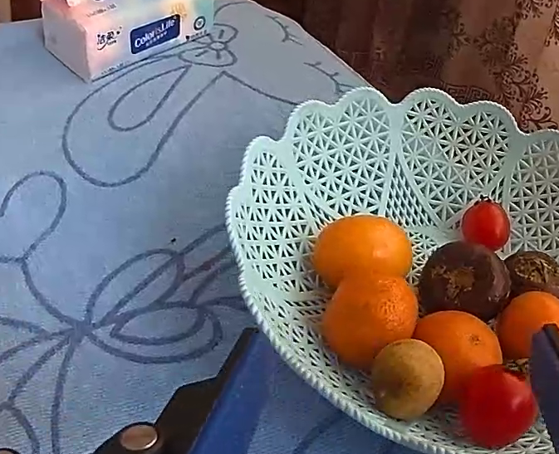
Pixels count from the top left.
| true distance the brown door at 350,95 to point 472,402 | Not in this picture |
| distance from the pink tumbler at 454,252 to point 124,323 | Not in view |
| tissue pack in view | Yes |
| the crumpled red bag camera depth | Crumpled red bag not visible |
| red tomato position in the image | 497,407 |
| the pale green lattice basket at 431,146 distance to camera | 28.1 cm |
